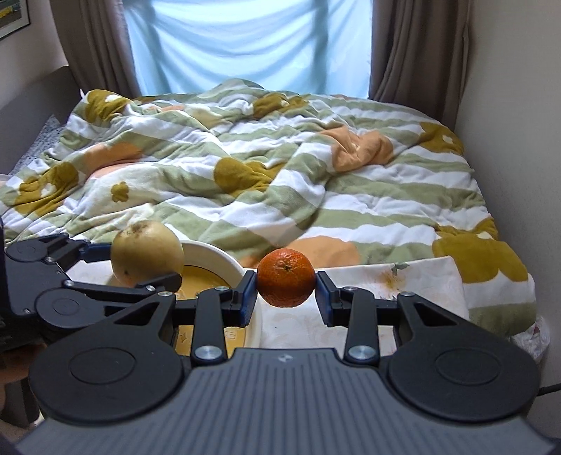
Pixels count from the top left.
> Suppose a laser rangefinder on the camera measures both. Which reflection returns later, the pear or the small orange located at <286, 277>?
the pear
> If the arm drove the camera straight at either of the pear or the small orange located at <286, 277> at the same speed, which would leave less time to stop before impact?
the small orange
> If a wiper moved leftward across the whole photo, which would it pass later, the pear or the small orange located at <286, 277>?
the pear
> To drag a cursor across this photo from the pear to the small orange located at <286, 277>, which way would you move the mouse, right or left?
right
> Which side of centre would the white cloth located at <421, 280> appear on in a copy of this photo wrongly mirrored left-to-right once, left or right?
left
